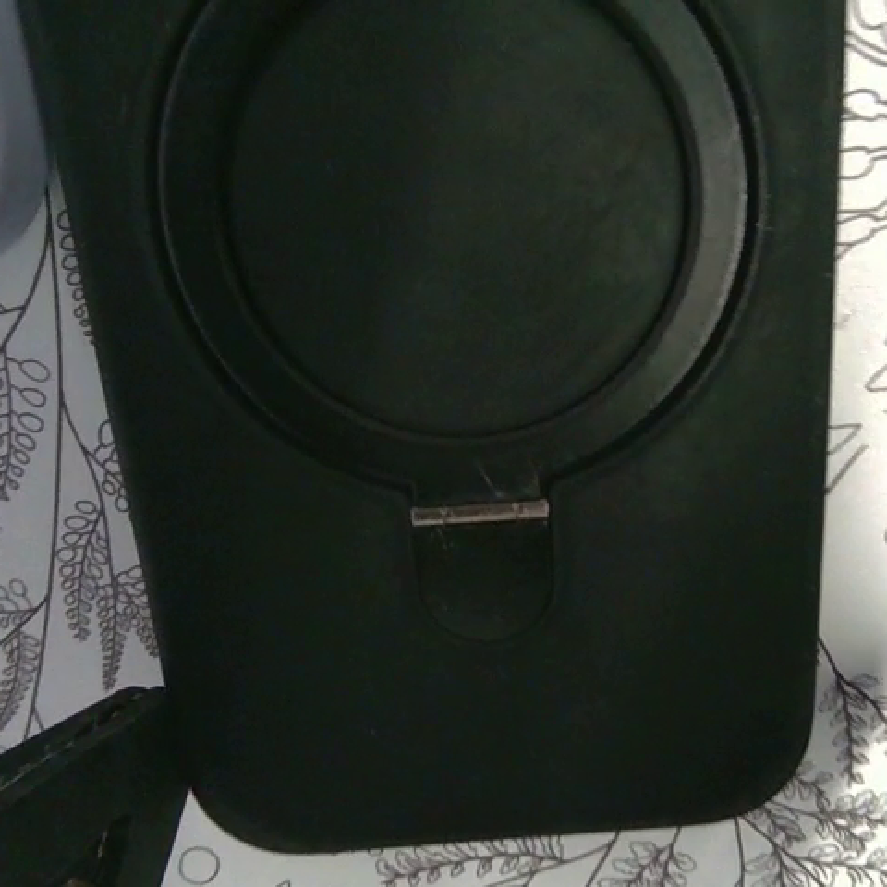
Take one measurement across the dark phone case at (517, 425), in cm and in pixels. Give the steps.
Physical span ≈ 7.4 cm
Edges: (113, 425), (825, 425)
Span in the image = 825 - 113 = 712 px
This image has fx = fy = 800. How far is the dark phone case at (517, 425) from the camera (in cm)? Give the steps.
Depth = focal length * physical span / span in the image = 800 * 7.4 / 712 = 8.3 cm
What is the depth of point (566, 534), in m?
0.086
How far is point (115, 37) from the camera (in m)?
0.073
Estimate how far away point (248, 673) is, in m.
0.090
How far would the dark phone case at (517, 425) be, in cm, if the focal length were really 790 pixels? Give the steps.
Depth = focal length * physical span / span in the image = 790 * 7.4 / 712 = 8.2 cm
